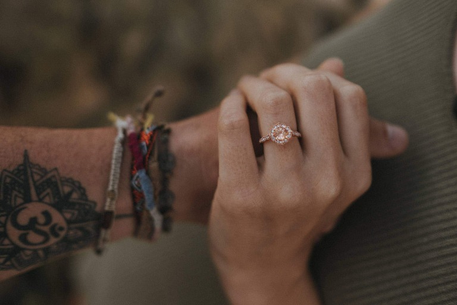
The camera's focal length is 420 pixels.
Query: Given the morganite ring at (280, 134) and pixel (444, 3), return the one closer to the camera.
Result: The morganite ring at (280, 134).
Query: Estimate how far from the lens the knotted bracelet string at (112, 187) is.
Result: Roughly 22.0 cm.
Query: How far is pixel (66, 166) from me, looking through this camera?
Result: Roughly 21.6 cm.
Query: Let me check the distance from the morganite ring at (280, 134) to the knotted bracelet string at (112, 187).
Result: Roughly 9.4 cm.
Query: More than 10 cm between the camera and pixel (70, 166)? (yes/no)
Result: Yes.
